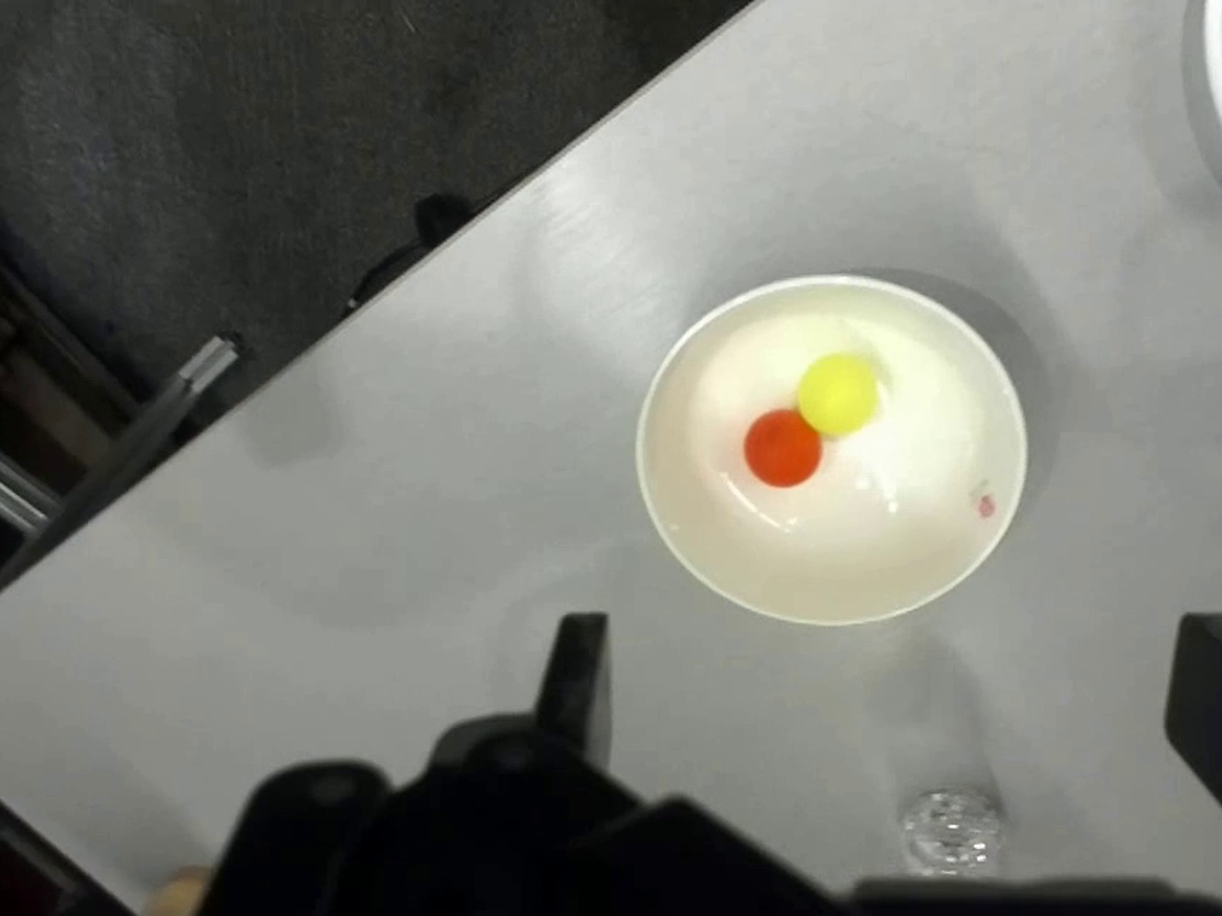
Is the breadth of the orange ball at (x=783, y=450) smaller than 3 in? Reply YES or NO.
YES

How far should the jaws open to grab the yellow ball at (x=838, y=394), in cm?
3.8 cm

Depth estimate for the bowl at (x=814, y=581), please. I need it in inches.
21.0 in

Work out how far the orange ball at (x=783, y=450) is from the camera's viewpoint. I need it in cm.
51.3 cm

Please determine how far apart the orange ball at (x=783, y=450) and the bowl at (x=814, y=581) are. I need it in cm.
7.1 cm

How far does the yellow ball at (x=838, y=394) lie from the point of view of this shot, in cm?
48.7 cm

